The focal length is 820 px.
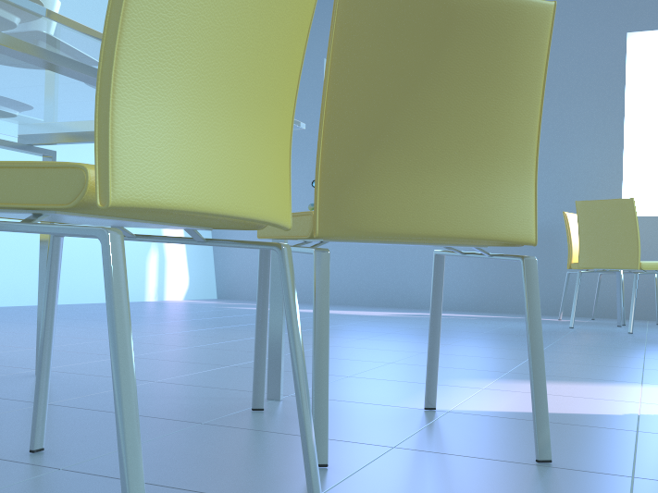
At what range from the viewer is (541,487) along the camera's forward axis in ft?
3.65

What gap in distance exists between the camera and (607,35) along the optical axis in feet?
19.3

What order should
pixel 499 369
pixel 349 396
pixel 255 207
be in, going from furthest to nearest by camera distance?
1. pixel 499 369
2. pixel 349 396
3. pixel 255 207

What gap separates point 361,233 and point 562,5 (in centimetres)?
532

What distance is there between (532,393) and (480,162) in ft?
1.19

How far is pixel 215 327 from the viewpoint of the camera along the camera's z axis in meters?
3.69

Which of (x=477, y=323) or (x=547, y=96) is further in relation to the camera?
(x=547, y=96)

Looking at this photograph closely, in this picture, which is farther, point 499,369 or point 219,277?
point 219,277

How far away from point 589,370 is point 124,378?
2116 millimetres

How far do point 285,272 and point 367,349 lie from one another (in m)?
1.99

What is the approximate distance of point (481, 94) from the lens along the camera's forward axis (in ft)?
4.12

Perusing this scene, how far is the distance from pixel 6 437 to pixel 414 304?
5173mm

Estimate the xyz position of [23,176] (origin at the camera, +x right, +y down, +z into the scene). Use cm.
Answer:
(-28, -6, 73)

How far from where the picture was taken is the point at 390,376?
86.8 inches

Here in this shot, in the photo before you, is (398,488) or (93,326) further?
(93,326)

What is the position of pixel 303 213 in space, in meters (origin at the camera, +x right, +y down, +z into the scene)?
(-0.04, -0.05, 1.30)

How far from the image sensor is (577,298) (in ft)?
15.1

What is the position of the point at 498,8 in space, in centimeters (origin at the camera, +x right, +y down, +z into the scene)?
(25, -35, 123)

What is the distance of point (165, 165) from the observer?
75 cm

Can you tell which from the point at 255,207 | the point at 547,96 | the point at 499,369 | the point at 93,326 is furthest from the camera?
the point at 547,96

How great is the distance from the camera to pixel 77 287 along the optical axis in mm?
5310

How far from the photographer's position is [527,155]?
1307 millimetres

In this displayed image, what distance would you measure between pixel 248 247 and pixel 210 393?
2.80 feet
